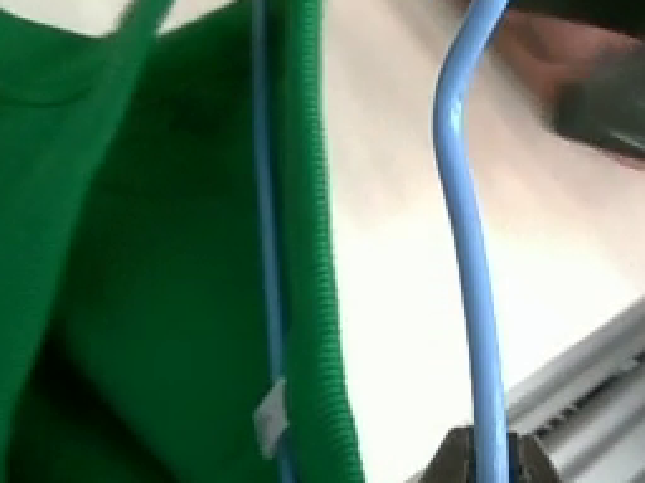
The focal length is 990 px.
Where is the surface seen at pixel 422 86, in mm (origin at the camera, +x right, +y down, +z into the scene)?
(49, -74, 476)

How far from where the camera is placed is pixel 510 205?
1.607 feet

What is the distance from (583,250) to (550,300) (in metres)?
0.040

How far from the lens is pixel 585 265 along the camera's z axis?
1.669 ft

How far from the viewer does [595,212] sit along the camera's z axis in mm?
522

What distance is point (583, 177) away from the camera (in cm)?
52.3

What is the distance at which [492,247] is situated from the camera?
477mm

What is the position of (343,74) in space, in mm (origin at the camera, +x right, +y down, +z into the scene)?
(11, -75, 454)

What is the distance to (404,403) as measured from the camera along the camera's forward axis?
431 millimetres

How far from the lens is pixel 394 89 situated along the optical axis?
18.40 inches

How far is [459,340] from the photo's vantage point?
1.495ft

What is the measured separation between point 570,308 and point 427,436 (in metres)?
0.116
